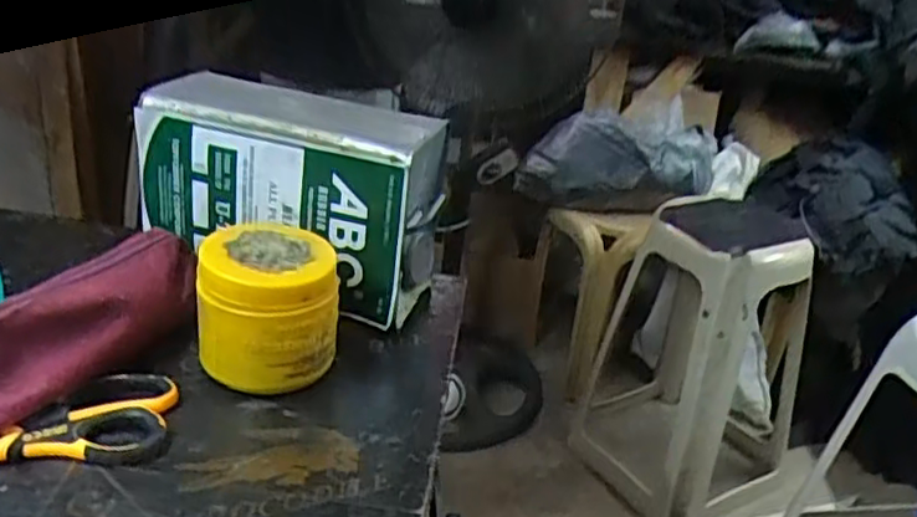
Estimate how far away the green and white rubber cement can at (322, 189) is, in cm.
65.6
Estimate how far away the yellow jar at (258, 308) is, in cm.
55.2
